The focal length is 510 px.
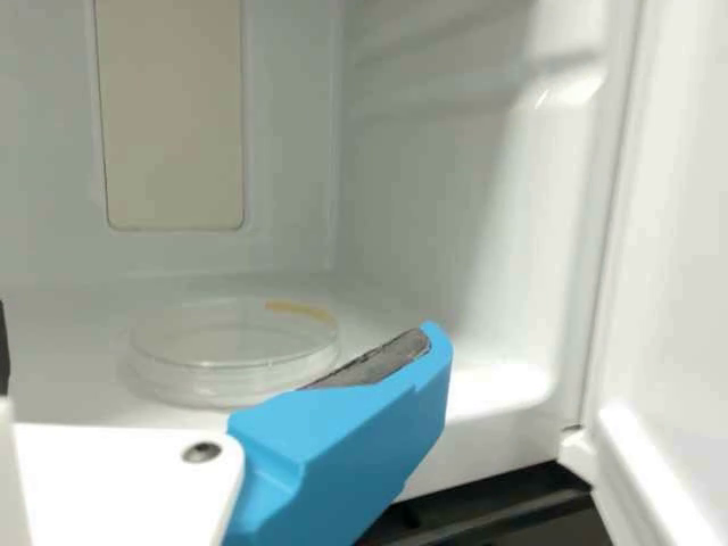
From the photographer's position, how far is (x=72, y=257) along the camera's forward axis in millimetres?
377

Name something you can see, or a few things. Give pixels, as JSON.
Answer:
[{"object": "yellow strip", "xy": [299, 311]}, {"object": "pale panel", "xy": [171, 113]}]

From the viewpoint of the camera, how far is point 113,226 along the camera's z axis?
1.252ft

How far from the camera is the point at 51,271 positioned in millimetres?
373

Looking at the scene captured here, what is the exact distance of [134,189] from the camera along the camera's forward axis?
38.0 centimetres

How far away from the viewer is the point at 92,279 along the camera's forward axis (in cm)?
38.2
